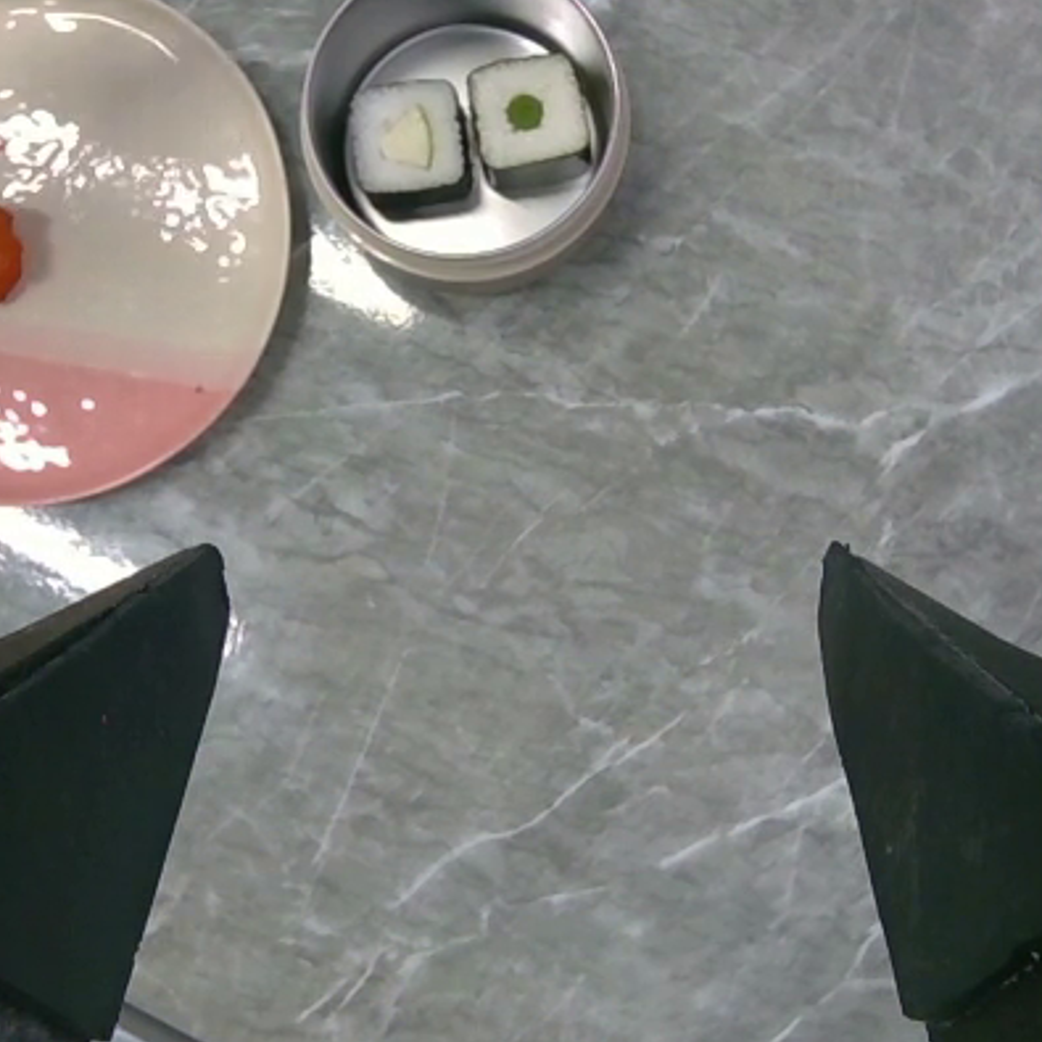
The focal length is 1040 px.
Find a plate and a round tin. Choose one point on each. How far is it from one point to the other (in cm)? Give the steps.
Plate: pixel (48, 93), depth ~ 40.3 cm
Round tin: pixel (447, 14), depth ~ 38.9 cm
Gap across the image ~ 16.0 cm
Depth gap = 40.3 - 38.9 = 1.4 cm
Straight-line distance = sqrt(gap across the image**2 + depth gap**2) = sqrt(16.0**2 + 1.4**2) = 16.1 cm
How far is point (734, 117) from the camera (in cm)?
41.2
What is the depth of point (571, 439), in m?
0.404
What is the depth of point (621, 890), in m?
0.395
